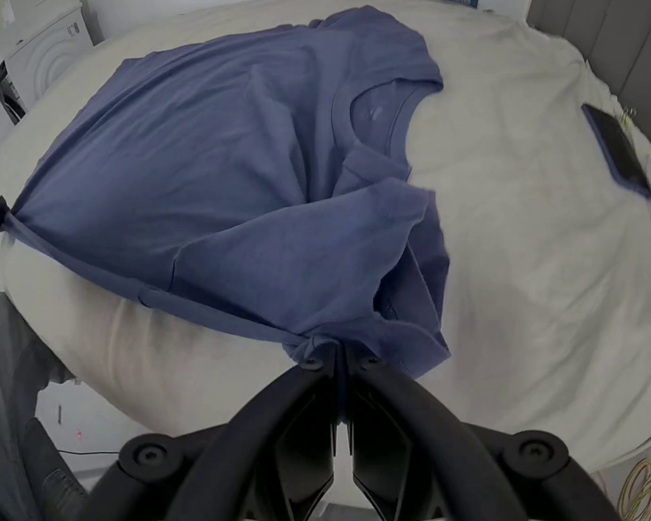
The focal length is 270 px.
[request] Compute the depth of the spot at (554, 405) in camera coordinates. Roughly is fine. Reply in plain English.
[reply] The distance between the lens and the spot at (554, 405) is 11 cm.
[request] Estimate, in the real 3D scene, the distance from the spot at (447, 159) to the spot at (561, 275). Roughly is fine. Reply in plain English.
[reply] The spot at (447, 159) and the spot at (561, 275) are 13 cm apart.
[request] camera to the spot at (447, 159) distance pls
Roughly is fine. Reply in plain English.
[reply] The z-distance from the camera to the spot at (447, 159) is 20 cm.
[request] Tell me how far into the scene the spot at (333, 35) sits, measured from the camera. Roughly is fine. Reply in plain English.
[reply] Relative to the camera, the spot at (333, 35) sits at a depth of 30 cm.
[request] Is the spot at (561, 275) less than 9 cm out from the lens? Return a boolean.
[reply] false
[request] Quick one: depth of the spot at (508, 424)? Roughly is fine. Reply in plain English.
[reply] The distance between the lens and the spot at (508, 424) is 11 cm.
